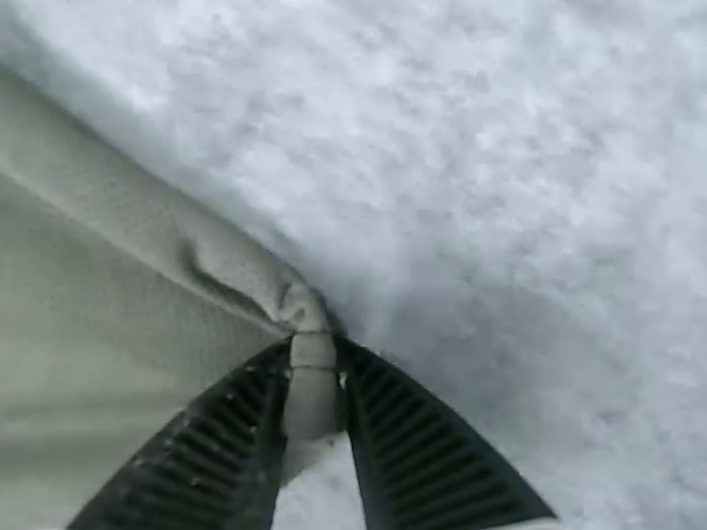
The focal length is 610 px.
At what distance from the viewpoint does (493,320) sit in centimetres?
10.7

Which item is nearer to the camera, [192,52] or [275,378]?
[192,52]

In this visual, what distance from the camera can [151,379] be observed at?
13.1 centimetres

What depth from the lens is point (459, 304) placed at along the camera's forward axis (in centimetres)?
10.6

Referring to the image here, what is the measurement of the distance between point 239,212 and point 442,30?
4.3 centimetres

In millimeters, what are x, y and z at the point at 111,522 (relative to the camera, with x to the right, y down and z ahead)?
(-33, 35, 83)

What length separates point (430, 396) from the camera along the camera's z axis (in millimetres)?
108

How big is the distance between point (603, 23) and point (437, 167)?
0.029 m

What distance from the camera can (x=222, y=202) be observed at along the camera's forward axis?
0.100 meters

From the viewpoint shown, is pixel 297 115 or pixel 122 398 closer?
pixel 297 115

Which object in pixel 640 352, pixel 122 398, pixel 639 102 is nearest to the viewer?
pixel 639 102

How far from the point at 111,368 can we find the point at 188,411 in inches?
1.38

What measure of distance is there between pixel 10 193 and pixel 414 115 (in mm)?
79

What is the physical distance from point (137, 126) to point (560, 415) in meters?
0.092

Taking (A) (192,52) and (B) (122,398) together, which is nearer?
(A) (192,52)

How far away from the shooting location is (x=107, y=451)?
138mm

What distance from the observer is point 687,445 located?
0.384ft

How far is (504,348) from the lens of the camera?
11.0 cm

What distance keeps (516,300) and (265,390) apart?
0.048m

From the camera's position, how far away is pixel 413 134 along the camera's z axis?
91 millimetres

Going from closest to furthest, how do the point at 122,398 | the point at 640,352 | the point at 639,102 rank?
1. the point at 639,102
2. the point at 640,352
3. the point at 122,398

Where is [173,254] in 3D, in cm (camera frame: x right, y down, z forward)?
(-3.5, -0.2, 11.8)

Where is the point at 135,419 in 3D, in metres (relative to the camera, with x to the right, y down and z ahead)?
(-0.048, 0.034, 0.135)
